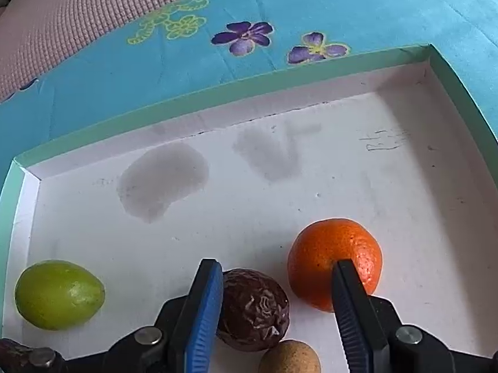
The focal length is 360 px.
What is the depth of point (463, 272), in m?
0.15
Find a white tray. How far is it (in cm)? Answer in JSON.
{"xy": [379, 150], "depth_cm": 19.0}
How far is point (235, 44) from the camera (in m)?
0.26
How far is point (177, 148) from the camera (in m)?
0.22
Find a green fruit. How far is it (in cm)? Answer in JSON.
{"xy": [58, 296], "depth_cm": 14.6}
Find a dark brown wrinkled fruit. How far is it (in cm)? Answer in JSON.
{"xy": [253, 309], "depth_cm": 12.9}
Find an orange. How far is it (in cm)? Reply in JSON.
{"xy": [328, 241], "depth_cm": 13.8}
